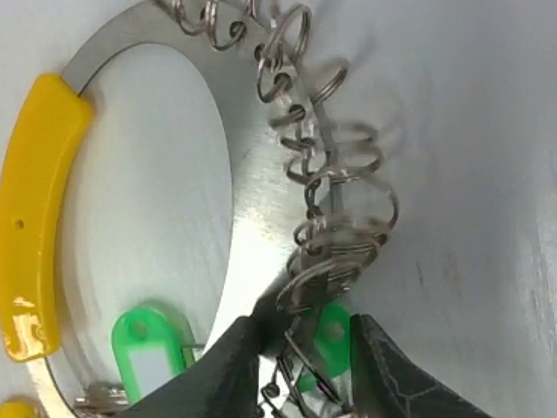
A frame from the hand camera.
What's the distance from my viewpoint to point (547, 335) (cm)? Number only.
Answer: 13.6
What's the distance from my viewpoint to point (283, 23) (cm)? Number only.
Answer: 14.2
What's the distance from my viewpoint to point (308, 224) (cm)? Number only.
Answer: 14.7
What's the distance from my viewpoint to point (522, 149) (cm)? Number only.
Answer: 13.1
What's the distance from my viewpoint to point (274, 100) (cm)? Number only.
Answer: 14.7
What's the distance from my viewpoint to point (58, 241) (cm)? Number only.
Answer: 17.5
